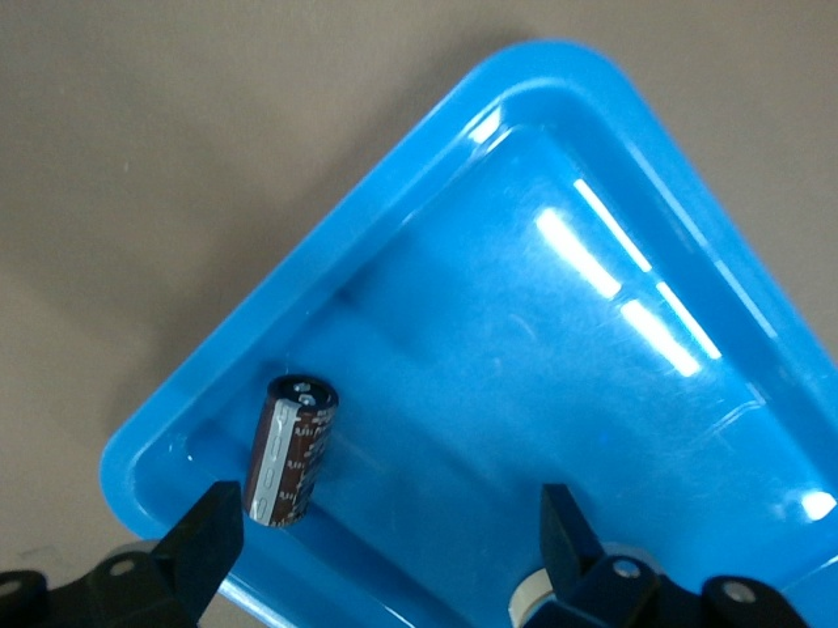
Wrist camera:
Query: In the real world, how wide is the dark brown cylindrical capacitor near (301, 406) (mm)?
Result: About 28 millimeters
